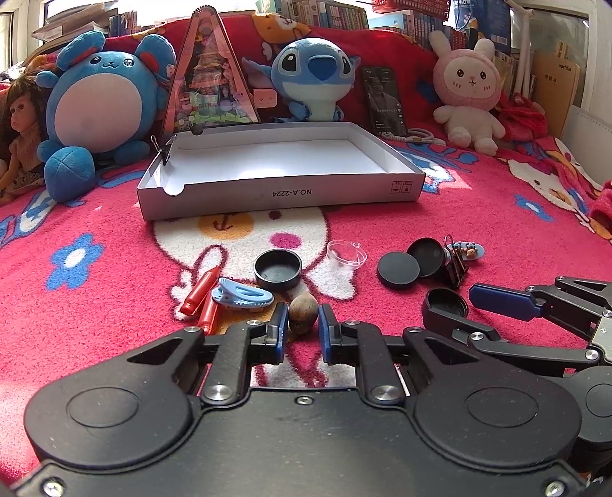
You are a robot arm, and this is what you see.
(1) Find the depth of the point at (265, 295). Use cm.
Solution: around 17.6 centimetres
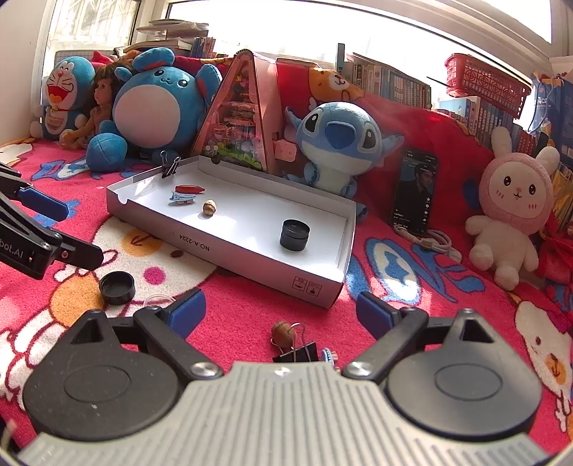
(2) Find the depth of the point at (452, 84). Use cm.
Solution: around 46.3 centimetres
